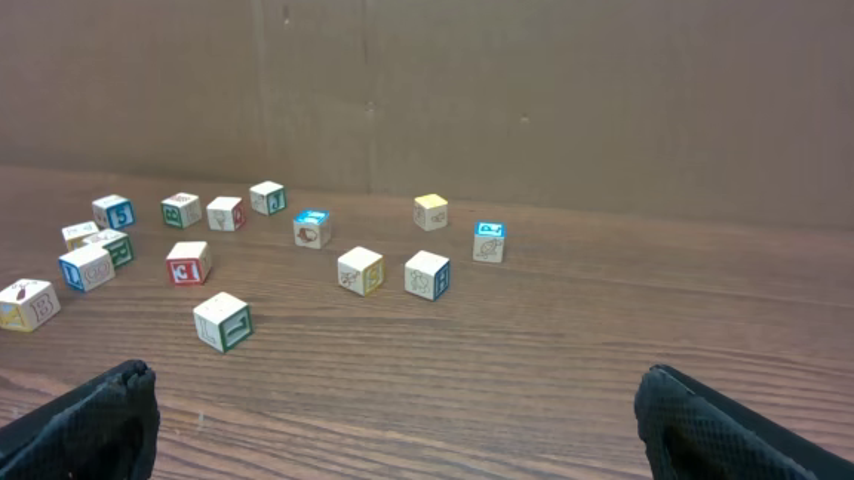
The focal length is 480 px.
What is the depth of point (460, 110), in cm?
59.1
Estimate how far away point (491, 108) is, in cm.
58.3
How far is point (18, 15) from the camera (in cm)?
65.8
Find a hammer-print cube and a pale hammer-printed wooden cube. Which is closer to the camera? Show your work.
Hammer-print cube: at (190, 257), depth ≈ 44.3 cm
Pale hammer-printed wooden cube: at (24, 304), depth ≈ 38.1 cm
Compare the depths: 38.1 < 44.3
Answer: pale hammer-printed wooden cube
